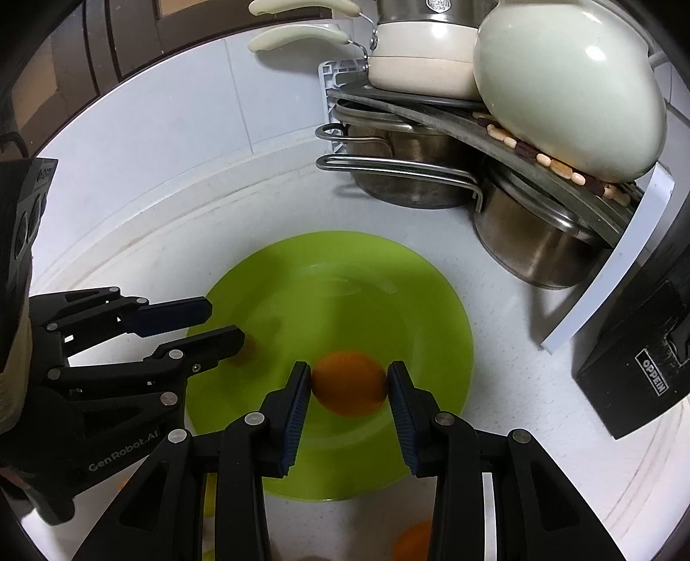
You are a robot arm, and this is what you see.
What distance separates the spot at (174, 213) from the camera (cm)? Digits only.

33.9

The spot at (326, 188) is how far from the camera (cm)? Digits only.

34.6

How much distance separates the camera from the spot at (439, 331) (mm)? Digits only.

185

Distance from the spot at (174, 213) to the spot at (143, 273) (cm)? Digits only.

11.7

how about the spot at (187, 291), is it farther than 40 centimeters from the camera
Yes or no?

no

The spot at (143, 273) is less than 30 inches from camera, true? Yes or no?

yes

